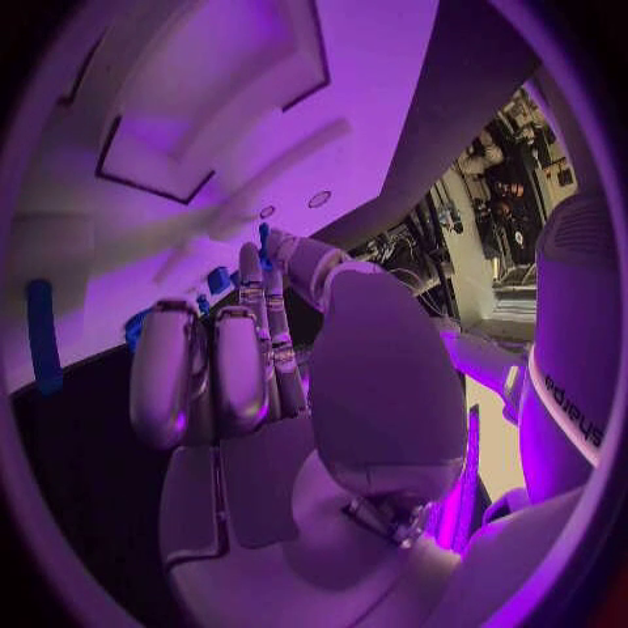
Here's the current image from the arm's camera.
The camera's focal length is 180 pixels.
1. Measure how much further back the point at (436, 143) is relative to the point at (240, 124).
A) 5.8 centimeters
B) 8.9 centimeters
B) 8.9 centimeters
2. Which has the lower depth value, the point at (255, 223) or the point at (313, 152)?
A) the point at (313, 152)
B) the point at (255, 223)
A) the point at (313, 152)
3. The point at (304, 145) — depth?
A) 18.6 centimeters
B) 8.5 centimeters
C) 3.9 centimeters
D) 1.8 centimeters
B) 8.5 centimeters
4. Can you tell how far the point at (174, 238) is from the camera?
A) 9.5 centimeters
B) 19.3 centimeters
A) 9.5 centimeters
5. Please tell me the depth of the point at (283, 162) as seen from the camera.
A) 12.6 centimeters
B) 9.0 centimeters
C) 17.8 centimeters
B) 9.0 centimeters
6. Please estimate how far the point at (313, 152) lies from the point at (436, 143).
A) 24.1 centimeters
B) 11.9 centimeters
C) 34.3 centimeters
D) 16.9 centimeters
D) 16.9 centimeters
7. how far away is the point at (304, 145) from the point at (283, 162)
1.5 centimeters
